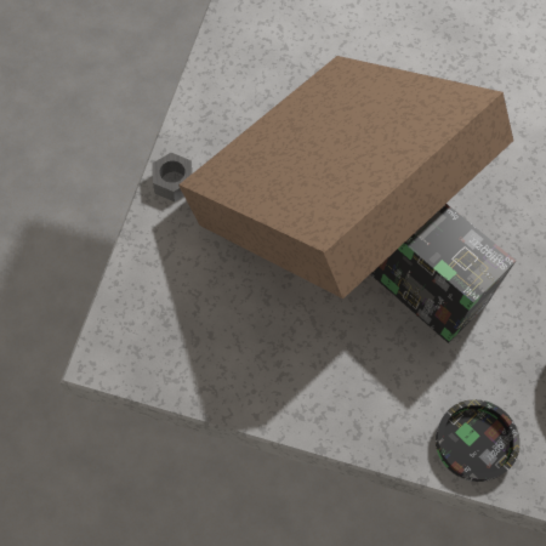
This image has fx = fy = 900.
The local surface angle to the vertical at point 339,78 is 58 deg.
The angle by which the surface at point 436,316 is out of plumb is 0 deg.
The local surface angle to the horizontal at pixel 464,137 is 57 deg.
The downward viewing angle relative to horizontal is 65 deg.
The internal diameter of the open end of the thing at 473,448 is 4.9 centimetres.
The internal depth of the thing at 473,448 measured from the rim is 1.0 centimetres.
